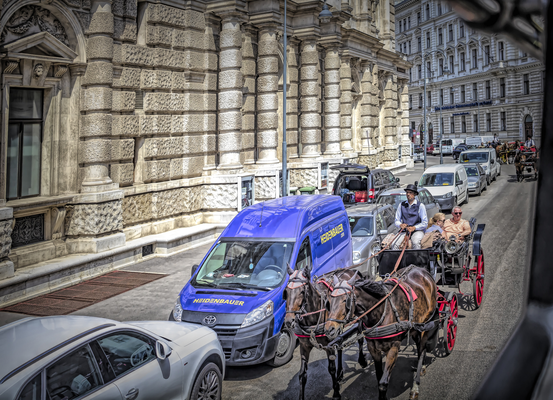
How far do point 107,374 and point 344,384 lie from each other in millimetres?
3732

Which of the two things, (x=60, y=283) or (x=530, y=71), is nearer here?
(x=530, y=71)

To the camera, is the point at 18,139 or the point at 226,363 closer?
the point at 226,363

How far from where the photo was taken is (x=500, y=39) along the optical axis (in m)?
0.97

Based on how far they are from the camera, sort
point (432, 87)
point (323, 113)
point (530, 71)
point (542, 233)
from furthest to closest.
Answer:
point (432, 87) → point (323, 113) → point (530, 71) → point (542, 233)

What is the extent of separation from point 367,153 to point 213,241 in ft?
63.8

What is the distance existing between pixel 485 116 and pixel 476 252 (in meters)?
31.3

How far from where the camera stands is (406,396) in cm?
675

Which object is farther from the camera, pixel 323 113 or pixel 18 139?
pixel 323 113

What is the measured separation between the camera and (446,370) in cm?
734

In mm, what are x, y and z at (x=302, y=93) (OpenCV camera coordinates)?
(1314, -5454, 24797)

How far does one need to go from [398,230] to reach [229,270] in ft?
14.8

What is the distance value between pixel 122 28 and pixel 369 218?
960 cm

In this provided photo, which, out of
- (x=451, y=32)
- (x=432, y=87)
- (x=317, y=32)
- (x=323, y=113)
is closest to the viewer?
(x=451, y=32)

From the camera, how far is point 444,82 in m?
5.83

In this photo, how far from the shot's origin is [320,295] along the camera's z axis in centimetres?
659

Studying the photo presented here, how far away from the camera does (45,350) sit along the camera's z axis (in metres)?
4.55

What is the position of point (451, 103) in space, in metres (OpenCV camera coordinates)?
(15.33, -8.41, 42.22)

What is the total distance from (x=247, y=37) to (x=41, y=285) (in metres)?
13.9

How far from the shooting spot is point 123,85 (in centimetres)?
1497

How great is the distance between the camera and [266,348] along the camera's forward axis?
7.51 meters

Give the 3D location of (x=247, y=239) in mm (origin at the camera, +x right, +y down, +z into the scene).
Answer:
(-563, 766, 9281)

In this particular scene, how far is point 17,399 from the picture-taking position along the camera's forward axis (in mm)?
3988
